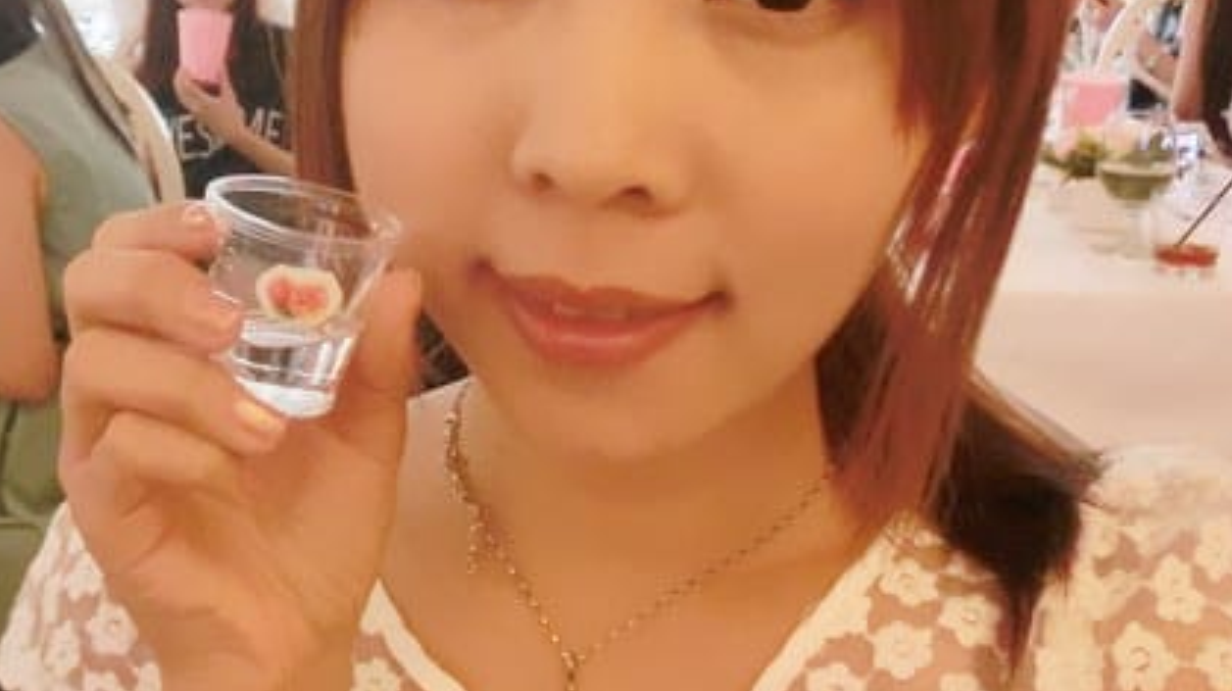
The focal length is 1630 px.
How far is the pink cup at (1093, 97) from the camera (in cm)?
242.5
